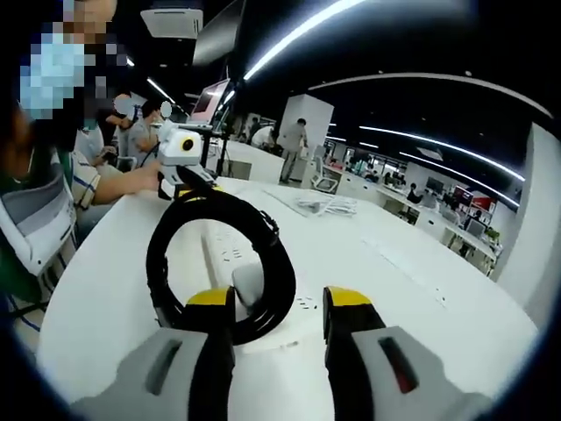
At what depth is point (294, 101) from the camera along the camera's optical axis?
4.536m

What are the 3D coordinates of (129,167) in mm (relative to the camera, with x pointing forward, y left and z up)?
(1288, 1418, 387)

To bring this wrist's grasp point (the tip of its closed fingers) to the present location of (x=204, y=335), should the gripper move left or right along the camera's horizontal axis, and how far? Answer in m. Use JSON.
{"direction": "left", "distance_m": 0.042}

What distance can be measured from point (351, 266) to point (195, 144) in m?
0.356

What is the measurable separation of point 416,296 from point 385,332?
299 mm

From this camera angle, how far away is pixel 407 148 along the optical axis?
13.916 ft

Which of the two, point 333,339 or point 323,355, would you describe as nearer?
point 333,339

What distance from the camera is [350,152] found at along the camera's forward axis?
196.46 inches

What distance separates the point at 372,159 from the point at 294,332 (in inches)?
220.86

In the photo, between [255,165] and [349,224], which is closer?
[349,224]

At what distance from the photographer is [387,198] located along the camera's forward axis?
8.483ft

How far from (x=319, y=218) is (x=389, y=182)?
457.9cm

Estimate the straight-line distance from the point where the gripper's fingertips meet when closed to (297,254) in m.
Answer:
0.183

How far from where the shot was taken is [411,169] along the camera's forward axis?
4275 mm

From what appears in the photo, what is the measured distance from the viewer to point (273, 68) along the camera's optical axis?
11.275 ft

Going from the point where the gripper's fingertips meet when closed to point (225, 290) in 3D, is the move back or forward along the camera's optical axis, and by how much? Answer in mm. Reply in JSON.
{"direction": "back", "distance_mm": 29}

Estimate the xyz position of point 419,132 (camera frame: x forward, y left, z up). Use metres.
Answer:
(3.429, -3.569, 1.944)

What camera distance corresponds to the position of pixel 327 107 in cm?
444.2

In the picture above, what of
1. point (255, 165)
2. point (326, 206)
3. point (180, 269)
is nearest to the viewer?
point (180, 269)

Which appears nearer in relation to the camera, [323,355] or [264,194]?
[323,355]

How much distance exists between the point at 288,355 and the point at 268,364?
2.2 cm

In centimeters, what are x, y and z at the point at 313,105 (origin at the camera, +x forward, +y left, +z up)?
(433.6, -89.8, 275.4)

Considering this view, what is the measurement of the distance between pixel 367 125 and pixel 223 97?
5204mm

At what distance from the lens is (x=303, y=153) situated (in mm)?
4551

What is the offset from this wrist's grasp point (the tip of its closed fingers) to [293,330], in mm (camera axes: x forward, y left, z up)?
(33, -3, -69)

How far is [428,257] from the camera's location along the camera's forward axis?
0.427 metres

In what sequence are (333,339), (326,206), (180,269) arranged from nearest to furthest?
(333,339) → (180,269) → (326,206)
